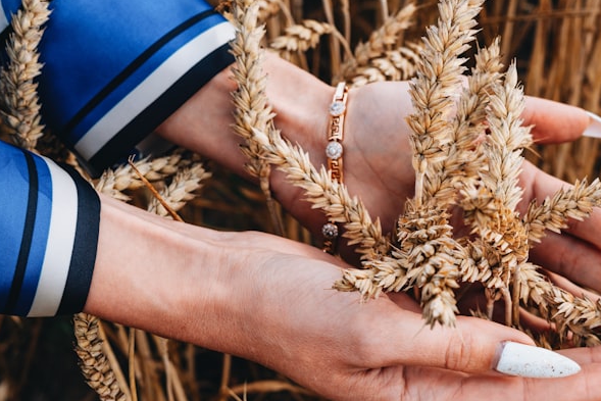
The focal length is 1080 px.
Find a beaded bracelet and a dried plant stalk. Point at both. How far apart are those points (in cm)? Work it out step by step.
Beaded bracelet: pixel (335, 155), depth ≈ 43.7 cm
Dried plant stalk: pixel (28, 49), depth ≈ 37.8 cm
Gap in the image plane ≈ 10.9 cm
Depth gap = 43.7 − 37.8 = 5.9 cm
Straight-line distance = √(gap in the image plane² + depth gap²) = √(10.9² + 5.9²) = 12.4 cm
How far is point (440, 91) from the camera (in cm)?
32.3
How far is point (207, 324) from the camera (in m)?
0.409
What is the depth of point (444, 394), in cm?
37.8
